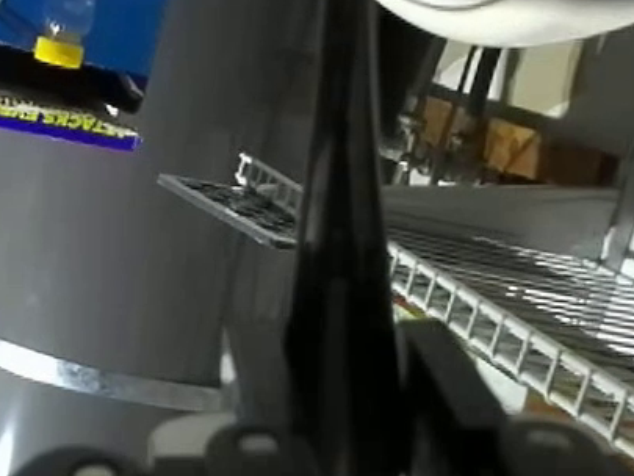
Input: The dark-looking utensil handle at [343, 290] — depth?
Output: Estimated at 0.16 metres.
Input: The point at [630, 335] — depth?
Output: Estimated at 0.80 metres.
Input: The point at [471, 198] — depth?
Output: Estimated at 0.99 metres.
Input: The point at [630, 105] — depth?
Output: Estimated at 1.08 metres.
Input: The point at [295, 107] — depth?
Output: Estimated at 1.47 metres.
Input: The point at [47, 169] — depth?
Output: Estimated at 1.36 metres.
